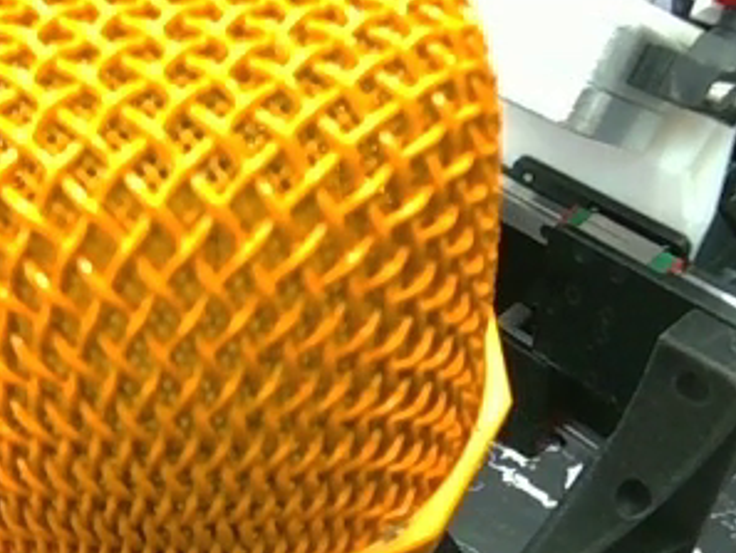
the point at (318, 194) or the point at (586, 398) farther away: The point at (586, 398)
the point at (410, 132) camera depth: 0.06 m
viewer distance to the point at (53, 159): 0.06 m
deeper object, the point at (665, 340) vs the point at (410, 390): The point at (665, 340)
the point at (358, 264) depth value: 0.06 m
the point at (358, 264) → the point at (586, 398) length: 0.22 m
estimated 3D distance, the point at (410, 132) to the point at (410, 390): 0.02 m
